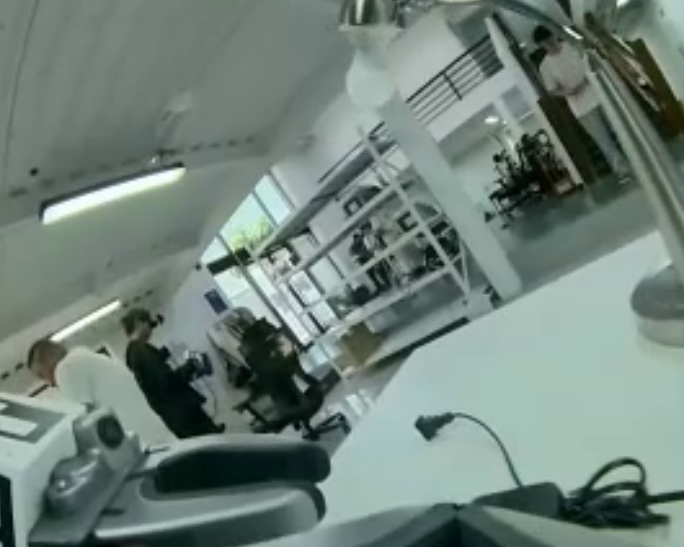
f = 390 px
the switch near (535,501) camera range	17.6 centimeters
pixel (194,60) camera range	273.9 centimeters
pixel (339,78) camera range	372.1 centimeters
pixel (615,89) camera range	24.6 centimeters
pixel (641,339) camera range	28.4 centimeters
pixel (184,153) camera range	380.3 centimeters
